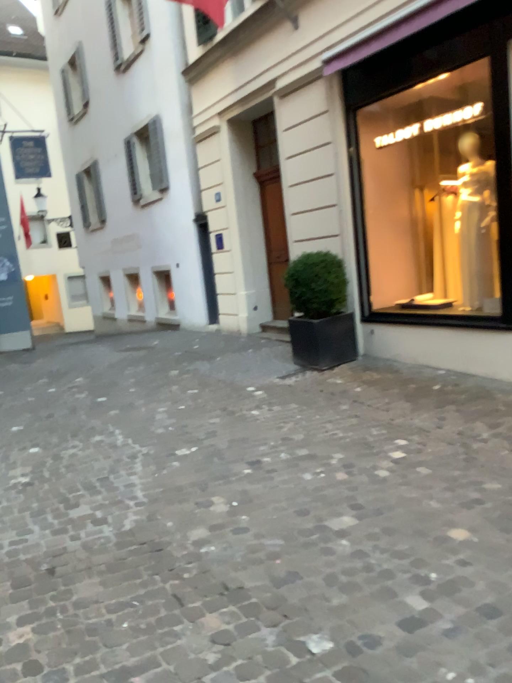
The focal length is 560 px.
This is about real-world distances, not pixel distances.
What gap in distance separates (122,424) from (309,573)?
112 inches

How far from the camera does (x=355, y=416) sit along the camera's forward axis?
494 cm

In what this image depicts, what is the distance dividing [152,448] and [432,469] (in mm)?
2056

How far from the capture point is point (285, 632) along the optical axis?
2.15 m

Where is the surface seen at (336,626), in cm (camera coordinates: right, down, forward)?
(31, 113, 217)

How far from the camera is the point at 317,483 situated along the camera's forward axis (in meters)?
3.54

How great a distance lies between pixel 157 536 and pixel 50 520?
0.68m

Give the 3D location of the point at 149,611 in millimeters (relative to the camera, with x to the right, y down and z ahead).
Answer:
(-436, 1144, 2312)

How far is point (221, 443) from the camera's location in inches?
173

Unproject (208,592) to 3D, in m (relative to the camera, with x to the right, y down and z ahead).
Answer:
(-0.20, 1.12, 2.43)

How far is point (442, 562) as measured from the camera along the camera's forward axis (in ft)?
8.51

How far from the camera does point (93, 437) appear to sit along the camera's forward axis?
4.61 metres

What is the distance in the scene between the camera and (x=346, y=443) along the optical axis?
4258mm

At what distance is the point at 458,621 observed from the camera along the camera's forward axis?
218cm

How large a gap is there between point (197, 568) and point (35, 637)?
2.43 ft

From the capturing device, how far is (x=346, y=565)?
2590mm
